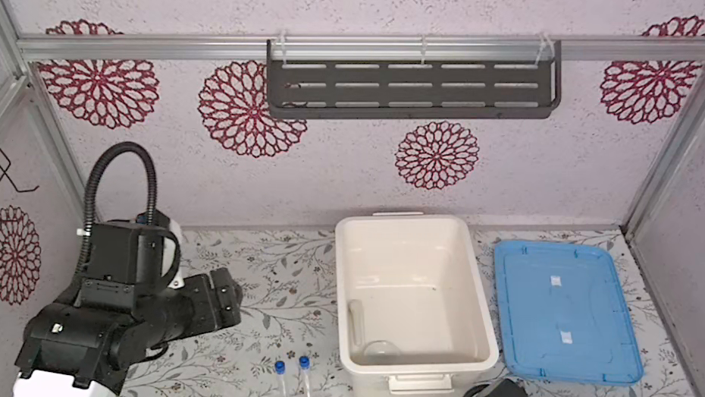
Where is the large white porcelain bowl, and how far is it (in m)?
(380, 351), 1.019 m
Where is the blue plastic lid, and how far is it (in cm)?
(565, 315), 109.9 cm
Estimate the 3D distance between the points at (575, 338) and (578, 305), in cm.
8.3
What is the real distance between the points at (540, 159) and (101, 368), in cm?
98.0
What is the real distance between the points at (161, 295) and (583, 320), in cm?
81.6
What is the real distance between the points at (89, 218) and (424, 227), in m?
0.635
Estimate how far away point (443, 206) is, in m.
1.254
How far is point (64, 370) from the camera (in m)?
0.442
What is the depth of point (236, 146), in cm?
112.0
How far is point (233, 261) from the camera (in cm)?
119.5
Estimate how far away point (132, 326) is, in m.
0.489
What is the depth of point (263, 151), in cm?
113.6
